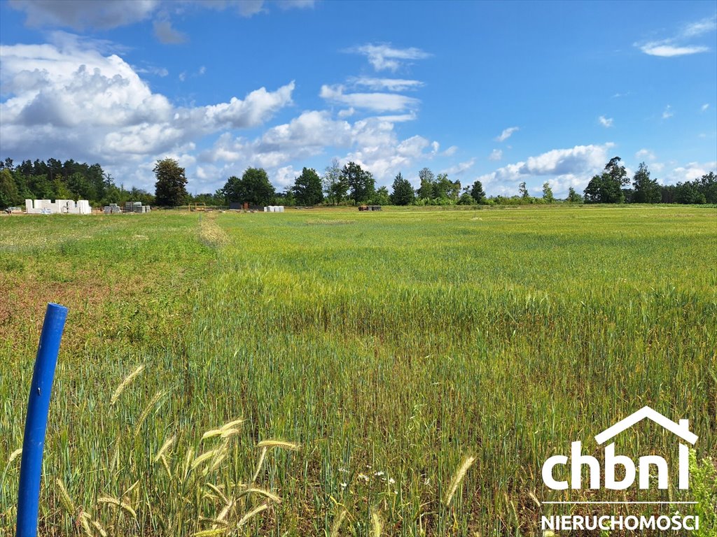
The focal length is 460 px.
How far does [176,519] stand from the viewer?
2.30m

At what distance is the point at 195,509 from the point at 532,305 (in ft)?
20.0

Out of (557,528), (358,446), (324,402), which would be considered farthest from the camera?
(324,402)

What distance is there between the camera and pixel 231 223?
147ft

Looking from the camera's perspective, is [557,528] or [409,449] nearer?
[557,528]

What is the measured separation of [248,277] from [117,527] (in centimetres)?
812

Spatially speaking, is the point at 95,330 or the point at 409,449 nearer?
the point at 409,449

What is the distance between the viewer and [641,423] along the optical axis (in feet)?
12.6

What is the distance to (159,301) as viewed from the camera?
8195mm

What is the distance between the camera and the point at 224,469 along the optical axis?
9.70 feet

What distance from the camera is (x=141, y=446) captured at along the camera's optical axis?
316 cm

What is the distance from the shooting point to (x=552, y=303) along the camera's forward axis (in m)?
7.54

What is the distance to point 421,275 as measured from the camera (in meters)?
10.8

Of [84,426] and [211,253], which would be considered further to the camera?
[211,253]

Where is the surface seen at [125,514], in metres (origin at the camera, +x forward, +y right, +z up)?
(2.74, -1.38, -1.47)

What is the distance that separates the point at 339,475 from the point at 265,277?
765 centimetres

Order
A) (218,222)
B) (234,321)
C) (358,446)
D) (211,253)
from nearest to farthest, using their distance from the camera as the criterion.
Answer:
(358,446) < (234,321) < (211,253) < (218,222)

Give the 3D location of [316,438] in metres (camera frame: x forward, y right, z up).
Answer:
(3.53, -0.32, -1.31)

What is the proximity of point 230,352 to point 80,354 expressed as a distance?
221 centimetres

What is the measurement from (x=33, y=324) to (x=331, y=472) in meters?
6.15

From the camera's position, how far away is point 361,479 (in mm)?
3115

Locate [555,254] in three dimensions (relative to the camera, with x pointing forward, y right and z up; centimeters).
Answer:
(1502, 643, 45)

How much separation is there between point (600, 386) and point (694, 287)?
18.0ft
